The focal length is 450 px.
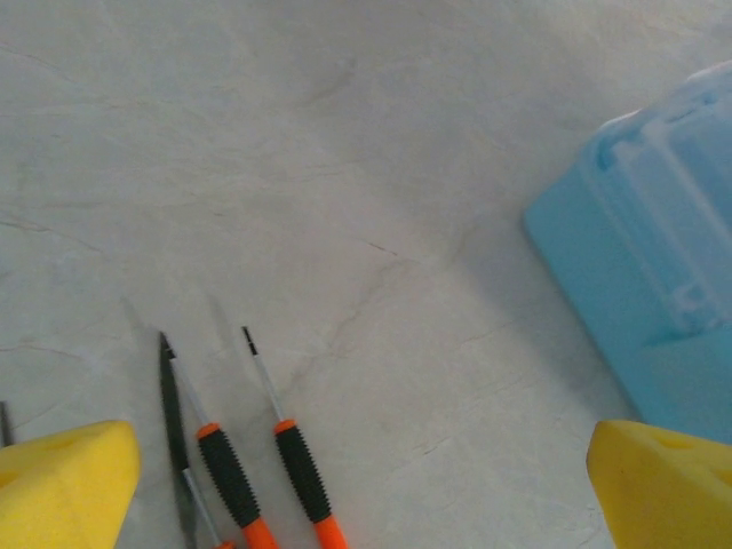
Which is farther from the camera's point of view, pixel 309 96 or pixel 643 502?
pixel 309 96

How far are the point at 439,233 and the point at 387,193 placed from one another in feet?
0.134

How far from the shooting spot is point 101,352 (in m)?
0.211

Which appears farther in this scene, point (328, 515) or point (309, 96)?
point (309, 96)

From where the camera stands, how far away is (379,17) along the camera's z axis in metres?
0.326

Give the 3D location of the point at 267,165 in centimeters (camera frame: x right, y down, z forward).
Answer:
(-5.4, -6.5, 26.5)

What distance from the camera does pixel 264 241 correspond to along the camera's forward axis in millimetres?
249

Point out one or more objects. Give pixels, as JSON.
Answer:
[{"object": "light-blue tool box", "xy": [652, 263]}]

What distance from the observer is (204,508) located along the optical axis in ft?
0.648

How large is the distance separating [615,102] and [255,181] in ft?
0.967

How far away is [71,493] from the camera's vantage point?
7.4cm

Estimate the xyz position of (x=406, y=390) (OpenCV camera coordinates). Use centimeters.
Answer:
(2.5, 6.1, 24.0)

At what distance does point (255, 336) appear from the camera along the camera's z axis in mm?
230

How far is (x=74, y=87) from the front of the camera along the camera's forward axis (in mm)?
252

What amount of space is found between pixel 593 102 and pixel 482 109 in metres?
0.102

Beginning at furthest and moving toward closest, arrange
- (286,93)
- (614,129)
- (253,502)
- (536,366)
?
(286,93)
(536,366)
(614,129)
(253,502)

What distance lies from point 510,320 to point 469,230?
0.200 ft

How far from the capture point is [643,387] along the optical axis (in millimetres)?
256
